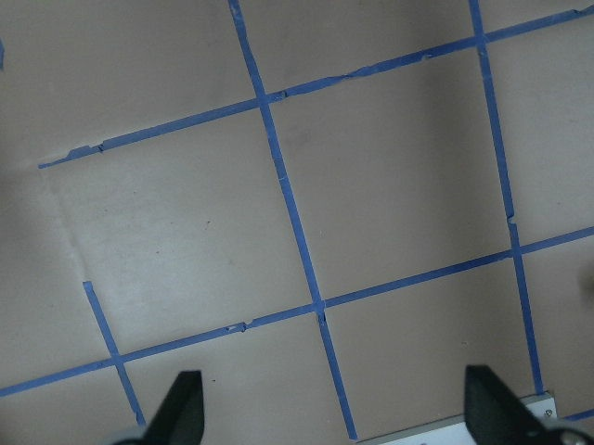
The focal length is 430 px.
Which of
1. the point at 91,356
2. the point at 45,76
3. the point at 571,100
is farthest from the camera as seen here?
the point at 91,356

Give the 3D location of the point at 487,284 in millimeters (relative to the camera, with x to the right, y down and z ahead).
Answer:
(227, 72, 515)

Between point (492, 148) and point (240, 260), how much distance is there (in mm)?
309

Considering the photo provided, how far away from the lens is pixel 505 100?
0.469 meters

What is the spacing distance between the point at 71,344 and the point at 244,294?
212 millimetres

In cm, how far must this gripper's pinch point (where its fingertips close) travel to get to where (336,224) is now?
33.7

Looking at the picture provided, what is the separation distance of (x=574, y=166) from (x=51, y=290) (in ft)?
2.011

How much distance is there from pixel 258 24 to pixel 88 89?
18.9 cm

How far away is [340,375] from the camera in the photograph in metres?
0.533

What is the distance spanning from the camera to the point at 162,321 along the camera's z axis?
50.7 cm

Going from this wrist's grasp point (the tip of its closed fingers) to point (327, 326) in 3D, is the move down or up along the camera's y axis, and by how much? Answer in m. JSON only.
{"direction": "down", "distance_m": 0.066}

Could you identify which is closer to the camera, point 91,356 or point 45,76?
point 45,76

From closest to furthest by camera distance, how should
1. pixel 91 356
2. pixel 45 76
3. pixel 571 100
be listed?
1. pixel 45 76
2. pixel 571 100
3. pixel 91 356

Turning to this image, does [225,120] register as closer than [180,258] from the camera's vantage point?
Yes

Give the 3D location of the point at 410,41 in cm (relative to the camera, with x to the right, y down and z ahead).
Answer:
(11.8, -19.2, 45.2)

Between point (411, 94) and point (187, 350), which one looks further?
point (187, 350)

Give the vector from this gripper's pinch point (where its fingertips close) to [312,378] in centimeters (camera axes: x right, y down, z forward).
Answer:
(0.5, 13.4, 37.2)

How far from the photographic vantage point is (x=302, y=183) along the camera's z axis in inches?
18.86

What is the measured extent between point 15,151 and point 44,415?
32.0 cm

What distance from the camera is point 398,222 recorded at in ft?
1.621

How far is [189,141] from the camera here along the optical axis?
0.464 m

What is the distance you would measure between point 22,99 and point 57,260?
176 millimetres

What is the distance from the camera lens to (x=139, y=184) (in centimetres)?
47.2

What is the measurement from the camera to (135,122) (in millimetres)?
458

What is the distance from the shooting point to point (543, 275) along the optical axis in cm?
51.6

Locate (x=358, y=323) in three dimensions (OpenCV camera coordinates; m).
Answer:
(0.073, 0.119, 0.519)

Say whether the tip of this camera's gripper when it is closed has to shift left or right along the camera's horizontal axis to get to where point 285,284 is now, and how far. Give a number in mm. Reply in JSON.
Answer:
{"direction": "left", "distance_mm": 27}
